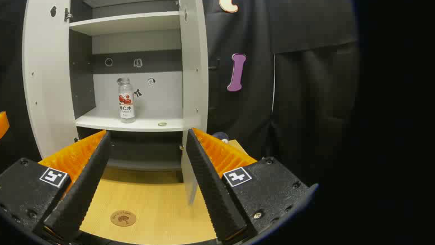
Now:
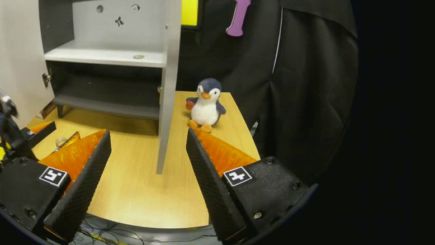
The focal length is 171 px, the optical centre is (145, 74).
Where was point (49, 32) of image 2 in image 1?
[77, 101]
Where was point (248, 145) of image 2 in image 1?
hidden
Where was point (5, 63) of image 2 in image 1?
[43, 126]
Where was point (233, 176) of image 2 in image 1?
on the gripper
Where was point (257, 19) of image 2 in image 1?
[253, 71]
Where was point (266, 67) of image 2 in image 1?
[266, 110]
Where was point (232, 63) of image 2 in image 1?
[234, 114]
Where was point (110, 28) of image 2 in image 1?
[130, 99]
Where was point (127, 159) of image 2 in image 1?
[157, 203]
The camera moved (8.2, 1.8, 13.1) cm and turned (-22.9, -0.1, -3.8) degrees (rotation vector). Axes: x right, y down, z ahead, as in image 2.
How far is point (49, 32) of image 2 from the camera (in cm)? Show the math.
Same point in image 1: (77, 101)
Lens distortion: too large to triangulate
Estimated depth ≈ 57.7 cm
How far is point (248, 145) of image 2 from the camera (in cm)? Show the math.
Same point in image 1: hidden, so can't triangulate
Estimated depth ≈ 50.9 cm
